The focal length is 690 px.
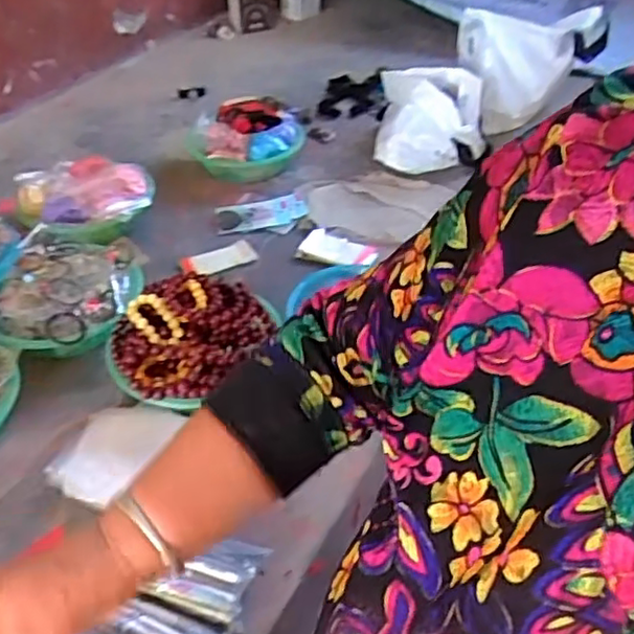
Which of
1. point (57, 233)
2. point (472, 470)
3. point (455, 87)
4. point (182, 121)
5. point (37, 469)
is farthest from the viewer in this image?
point (182, 121)

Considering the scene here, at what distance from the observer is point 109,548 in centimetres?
39.5

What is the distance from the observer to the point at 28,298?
1003 millimetres

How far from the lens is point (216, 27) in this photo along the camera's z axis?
2170mm

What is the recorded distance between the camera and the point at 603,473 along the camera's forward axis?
0.696ft

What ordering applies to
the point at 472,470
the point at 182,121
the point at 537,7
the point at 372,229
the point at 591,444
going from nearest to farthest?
the point at 591,444
the point at 472,470
the point at 372,229
the point at 182,121
the point at 537,7

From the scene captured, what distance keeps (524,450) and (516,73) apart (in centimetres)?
145.0

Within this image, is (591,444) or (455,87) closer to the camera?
(591,444)

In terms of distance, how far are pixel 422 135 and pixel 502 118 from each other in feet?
1.038

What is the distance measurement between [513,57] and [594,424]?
1428 mm

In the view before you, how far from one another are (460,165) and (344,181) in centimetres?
25.2

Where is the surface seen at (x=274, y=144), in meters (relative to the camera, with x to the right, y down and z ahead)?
(-0.087, -0.352, 1.410)

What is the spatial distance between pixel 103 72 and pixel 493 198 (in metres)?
1.865

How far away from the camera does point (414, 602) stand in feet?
0.957

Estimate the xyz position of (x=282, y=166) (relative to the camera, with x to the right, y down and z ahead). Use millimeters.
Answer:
(-71, -311, 1429)

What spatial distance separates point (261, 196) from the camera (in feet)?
4.486

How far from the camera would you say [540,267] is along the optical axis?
0.808 feet

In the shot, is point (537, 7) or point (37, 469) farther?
point (537, 7)

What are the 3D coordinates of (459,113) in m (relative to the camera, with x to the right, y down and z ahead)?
(0.293, -0.418, 1.417)

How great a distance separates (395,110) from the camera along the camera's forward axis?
1470 millimetres

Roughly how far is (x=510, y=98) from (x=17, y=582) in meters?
1.509

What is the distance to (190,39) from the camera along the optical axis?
213.1 cm

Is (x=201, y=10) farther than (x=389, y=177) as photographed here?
Yes
